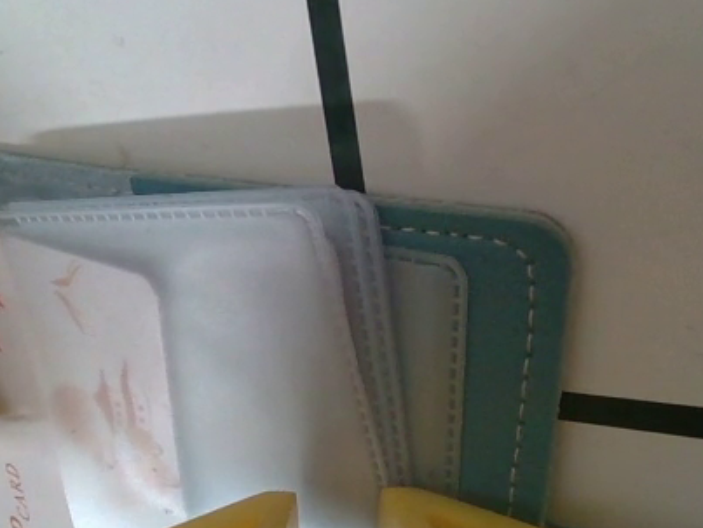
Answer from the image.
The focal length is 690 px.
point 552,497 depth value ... 0.09 m
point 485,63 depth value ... 0.07 m
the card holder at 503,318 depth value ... 0.08 m
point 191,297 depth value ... 0.09 m
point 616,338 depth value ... 0.08 m
